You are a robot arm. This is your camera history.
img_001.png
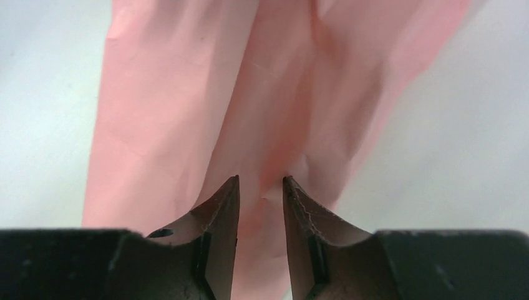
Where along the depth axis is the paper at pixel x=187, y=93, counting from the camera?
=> 172 millimeters from the camera.
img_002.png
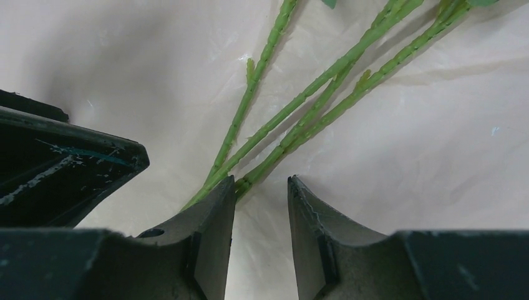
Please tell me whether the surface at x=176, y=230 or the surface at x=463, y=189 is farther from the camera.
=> The farther one is the surface at x=463, y=189.
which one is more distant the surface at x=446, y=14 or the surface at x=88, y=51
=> The surface at x=88, y=51 is deeper.
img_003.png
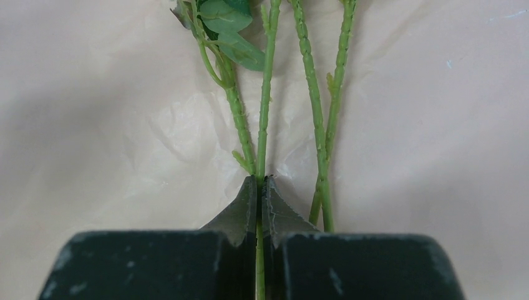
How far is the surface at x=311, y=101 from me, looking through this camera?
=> Approximately 147 millimeters.
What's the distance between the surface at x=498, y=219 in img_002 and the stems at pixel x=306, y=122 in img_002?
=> Looks like 105 millimeters.
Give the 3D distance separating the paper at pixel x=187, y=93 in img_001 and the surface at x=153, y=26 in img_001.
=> Approximately 52 millimeters.
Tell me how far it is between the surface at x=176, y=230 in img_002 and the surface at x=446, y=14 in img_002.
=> 157 millimeters
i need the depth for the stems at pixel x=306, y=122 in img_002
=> Depth: 149 millimeters.
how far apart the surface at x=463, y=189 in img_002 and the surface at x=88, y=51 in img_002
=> Around 237 millimeters, point to point.
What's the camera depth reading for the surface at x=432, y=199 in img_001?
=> About 151 millimeters.
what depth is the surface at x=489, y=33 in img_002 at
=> 131 millimeters from the camera.
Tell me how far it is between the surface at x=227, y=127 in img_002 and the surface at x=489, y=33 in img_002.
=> Roughly 142 millimeters in a straight line.
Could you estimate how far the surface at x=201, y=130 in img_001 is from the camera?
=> Roughly 168 millimeters from the viewpoint.
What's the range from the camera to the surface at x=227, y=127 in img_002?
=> 159 millimeters.
